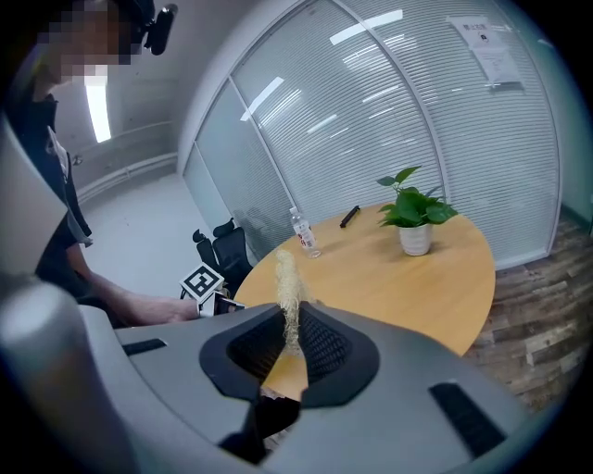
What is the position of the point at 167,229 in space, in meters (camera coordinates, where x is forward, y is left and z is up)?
(2.098, 2.447, 0.099)

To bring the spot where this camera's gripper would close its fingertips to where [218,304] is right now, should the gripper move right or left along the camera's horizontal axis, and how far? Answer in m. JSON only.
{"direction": "left", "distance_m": 0.138}

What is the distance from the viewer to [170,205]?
217.7cm

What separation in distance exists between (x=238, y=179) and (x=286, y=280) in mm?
1731

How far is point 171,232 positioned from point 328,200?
2841 millimetres

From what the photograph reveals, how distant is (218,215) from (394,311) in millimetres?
2508

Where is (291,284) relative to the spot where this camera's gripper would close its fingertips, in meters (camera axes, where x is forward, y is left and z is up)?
(0.001, -0.003, 0.013)

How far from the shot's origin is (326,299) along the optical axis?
355 millimetres

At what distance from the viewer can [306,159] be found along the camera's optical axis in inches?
39.51

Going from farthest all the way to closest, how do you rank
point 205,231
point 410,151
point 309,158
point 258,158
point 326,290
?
point 205,231 > point 258,158 > point 309,158 > point 410,151 > point 326,290

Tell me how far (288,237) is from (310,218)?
0.429m

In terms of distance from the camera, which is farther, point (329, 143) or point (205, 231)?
point (205, 231)

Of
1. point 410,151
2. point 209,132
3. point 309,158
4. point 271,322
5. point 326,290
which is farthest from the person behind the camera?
point 209,132

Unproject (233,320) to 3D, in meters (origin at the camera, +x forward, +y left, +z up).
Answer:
(0.067, 0.035, -0.048)

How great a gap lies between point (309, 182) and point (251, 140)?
760mm

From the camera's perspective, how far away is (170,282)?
77.17 inches

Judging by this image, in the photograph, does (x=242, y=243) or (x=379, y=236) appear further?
(x=242, y=243)

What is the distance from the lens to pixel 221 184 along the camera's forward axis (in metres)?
1.758

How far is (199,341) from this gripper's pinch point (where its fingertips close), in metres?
0.072

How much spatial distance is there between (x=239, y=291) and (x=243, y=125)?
1.505 metres

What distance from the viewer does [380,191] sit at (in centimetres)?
80.5

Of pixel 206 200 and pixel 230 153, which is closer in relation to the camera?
pixel 230 153

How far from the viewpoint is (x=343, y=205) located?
0.999 metres

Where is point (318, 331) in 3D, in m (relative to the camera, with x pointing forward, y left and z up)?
(0.076, -0.014, -0.060)

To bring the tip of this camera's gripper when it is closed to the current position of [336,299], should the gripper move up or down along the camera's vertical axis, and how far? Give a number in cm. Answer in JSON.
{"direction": "down", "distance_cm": 11.7}

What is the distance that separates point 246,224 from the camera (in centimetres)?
185.5

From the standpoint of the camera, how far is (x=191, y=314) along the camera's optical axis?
207mm
